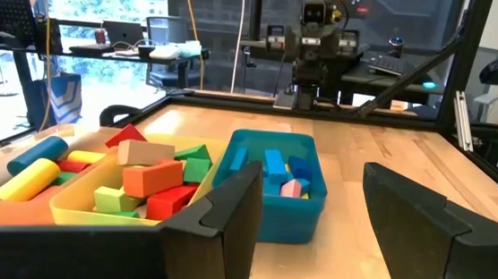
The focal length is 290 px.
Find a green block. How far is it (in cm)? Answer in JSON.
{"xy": [197, 167], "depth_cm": 36.9}
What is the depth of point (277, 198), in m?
0.301
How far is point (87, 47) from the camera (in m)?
2.006
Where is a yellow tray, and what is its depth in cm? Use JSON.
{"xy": [73, 201], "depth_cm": 29.2}
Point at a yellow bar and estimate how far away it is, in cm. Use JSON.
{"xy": [25, 185], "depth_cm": 31.7}
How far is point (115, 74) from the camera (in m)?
3.065
